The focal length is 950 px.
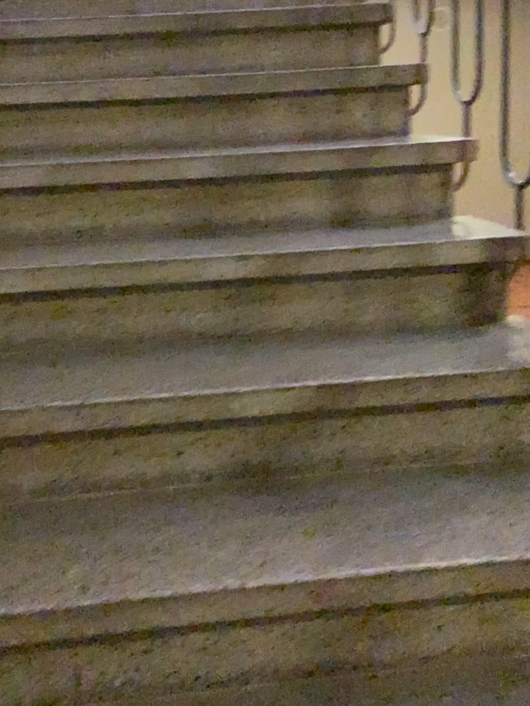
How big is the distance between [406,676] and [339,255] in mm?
796

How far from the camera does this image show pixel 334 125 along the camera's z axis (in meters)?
2.29

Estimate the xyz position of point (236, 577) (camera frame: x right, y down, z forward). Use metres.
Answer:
(-0.04, 0.29, 1.25)

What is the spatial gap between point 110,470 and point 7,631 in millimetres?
353

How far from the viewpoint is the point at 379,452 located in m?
1.58

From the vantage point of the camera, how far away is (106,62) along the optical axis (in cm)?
241

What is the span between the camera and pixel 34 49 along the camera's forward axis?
242cm

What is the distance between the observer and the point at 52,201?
199 centimetres

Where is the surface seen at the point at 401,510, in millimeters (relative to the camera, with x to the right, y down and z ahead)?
(202, 232, 1432)

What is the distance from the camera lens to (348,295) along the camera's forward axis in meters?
1.81

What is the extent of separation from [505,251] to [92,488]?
0.92 m

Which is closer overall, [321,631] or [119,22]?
[321,631]

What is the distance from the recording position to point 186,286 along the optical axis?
1780mm

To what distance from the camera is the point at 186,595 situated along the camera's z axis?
1243 millimetres

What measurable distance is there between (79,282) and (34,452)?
1.17 feet

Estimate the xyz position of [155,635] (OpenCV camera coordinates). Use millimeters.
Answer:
(-146, 376, 1286)

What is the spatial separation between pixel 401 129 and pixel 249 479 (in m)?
1.08

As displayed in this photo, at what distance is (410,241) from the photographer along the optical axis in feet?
6.14

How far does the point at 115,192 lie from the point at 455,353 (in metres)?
0.86
